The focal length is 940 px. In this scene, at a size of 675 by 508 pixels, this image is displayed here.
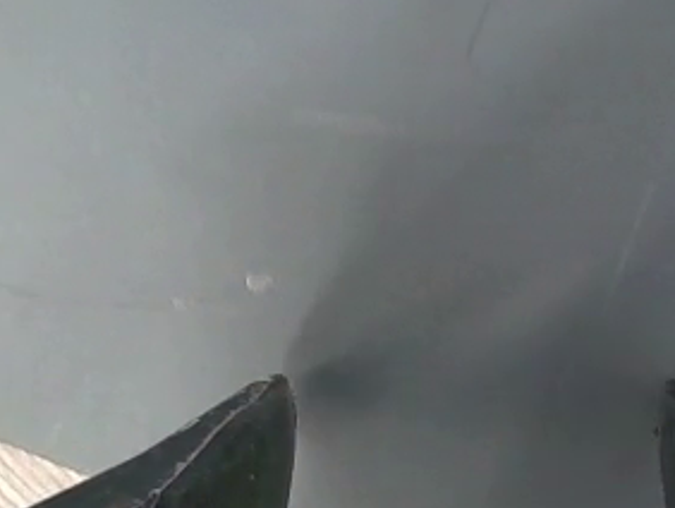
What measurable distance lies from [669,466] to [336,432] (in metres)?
0.056

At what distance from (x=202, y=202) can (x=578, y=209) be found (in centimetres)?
6.0

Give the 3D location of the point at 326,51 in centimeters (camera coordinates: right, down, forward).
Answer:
(-0.1, -3.1, 14.7)

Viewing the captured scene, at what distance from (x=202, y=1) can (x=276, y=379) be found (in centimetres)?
5.9

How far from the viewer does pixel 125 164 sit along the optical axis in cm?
15.8

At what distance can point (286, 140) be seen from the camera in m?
0.152

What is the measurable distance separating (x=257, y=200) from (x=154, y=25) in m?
0.031

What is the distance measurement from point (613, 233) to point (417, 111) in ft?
0.119

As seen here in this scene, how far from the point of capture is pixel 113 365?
16.6 cm

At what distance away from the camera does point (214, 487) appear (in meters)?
0.111

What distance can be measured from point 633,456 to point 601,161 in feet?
0.163

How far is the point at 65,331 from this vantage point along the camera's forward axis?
0.547ft

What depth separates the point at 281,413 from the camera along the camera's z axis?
14.2cm

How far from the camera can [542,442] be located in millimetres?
152

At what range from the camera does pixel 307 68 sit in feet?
0.487

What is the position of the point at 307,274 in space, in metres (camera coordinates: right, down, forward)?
(-0.004, 0.003, 0.156)

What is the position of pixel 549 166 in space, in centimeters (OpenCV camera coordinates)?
(3.3, -1.4, 14.4)

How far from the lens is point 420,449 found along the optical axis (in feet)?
0.518
